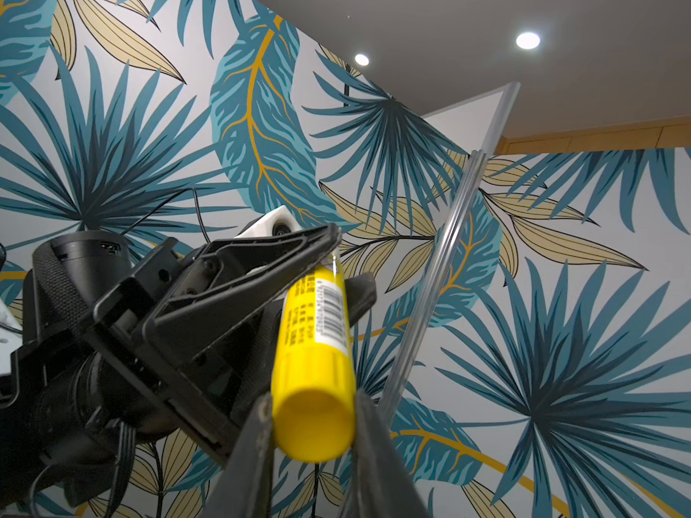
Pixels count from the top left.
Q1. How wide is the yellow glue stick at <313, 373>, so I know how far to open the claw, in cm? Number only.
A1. 2.2

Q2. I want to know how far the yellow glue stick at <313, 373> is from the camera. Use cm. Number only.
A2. 8.6

